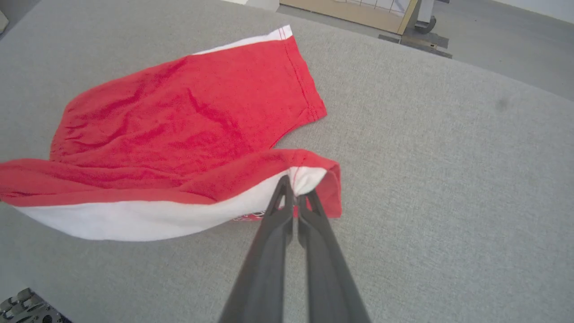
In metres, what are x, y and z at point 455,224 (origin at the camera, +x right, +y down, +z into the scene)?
(0.169, 0.065, 0.218)

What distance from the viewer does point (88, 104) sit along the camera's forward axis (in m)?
0.262

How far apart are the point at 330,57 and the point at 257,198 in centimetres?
24.9

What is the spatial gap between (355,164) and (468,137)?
0.138m

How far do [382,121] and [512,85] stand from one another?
0.646ft

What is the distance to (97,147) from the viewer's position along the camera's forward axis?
244 millimetres

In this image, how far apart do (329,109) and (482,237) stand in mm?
207

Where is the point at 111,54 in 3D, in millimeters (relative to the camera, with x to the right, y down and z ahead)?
(-268, -162, 327)

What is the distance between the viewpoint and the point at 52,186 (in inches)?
7.33

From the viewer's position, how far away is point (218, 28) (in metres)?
0.336

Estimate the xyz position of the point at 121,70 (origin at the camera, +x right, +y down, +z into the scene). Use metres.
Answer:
(-0.240, -0.130, 0.313)

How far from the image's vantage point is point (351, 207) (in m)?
0.229

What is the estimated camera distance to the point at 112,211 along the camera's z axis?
0.163m

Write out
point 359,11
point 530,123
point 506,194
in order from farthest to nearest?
point 359,11 > point 530,123 > point 506,194

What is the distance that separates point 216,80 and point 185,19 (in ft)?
0.526

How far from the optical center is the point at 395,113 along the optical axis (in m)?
0.265

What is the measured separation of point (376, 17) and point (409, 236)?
0.793 meters

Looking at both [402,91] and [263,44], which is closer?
[402,91]

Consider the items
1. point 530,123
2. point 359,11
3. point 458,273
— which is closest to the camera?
point 458,273

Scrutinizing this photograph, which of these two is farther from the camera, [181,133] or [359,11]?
[359,11]

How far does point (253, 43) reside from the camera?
0.308 m

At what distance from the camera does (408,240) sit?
21.6 cm

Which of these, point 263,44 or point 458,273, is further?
point 263,44
